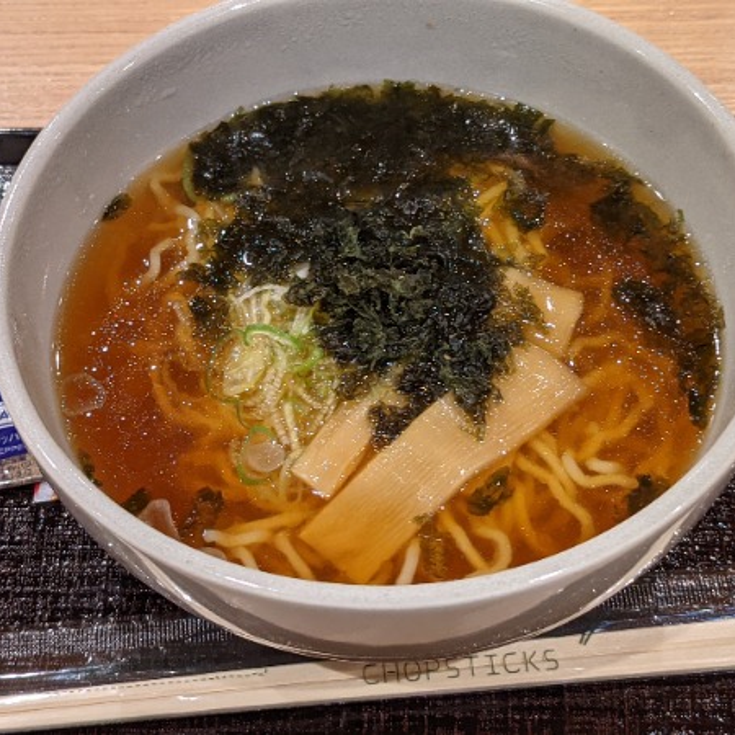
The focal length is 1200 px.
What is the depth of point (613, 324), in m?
0.315
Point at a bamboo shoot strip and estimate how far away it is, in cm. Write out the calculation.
Location: (433, 464)
Edges: (319, 552), (564, 366)
Span in pixels = √((564 - 319)² + (552 - 366)²) = 308 px
Physical span ≈ 7.5 cm
Distance = focal length × physical span / span in pixels = 1200 × 7.5 / 308 = 29.2 cm
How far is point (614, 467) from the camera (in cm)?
29.8
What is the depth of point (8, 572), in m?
0.302
